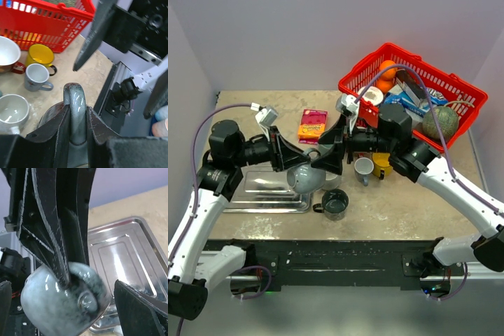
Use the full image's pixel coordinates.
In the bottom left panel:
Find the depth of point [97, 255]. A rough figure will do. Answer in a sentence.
Judging by eye, point [97, 255] is 59 cm from the camera.
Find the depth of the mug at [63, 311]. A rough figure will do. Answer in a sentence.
Judging by eye, the mug at [63, 311] is 18 cm from the camera.
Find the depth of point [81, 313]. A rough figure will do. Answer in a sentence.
Judging by eye, point [81, 313] is 18 cm from the camera.
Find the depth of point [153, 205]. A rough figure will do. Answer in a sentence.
Judging by eye, point [153, 205] is 67 cm from the camera.
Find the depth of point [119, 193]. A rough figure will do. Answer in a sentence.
Judging by eye, point [119, 193] is 73 cm from the camera.
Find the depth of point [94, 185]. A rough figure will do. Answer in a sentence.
Judging by eye, point [94, 185] is 69 cm from the camera.
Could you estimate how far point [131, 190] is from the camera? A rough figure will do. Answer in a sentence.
Point [131, 190] appears at a camera distance of 74 cm.
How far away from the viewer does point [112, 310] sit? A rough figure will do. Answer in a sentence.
Measured from the camera, point [112, 310] is 48 cm away.
